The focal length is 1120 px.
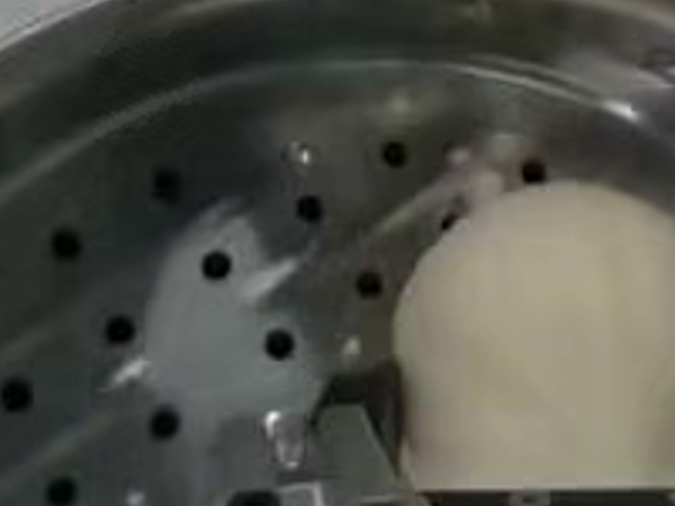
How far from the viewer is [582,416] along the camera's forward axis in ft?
0.697

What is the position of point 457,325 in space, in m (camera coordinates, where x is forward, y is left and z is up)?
(0.225, -0.025, -0.014)

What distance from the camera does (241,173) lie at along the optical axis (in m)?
0.270

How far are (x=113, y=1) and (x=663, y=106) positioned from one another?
124mm

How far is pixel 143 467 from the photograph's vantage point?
0.863ft

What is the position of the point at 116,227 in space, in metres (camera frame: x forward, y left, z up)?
(0.265, 0.049, 0.006)

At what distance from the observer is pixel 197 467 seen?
0.866 ft

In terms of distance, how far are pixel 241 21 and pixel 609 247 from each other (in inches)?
3.37

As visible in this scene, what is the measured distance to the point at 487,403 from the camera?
21.7cm

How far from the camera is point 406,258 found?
273 mm

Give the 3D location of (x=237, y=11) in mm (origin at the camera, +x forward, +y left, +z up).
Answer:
(210, 18, 45)

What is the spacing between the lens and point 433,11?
0.229 m

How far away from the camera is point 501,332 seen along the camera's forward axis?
22.1 cm

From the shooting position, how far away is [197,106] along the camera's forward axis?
10.37 inches
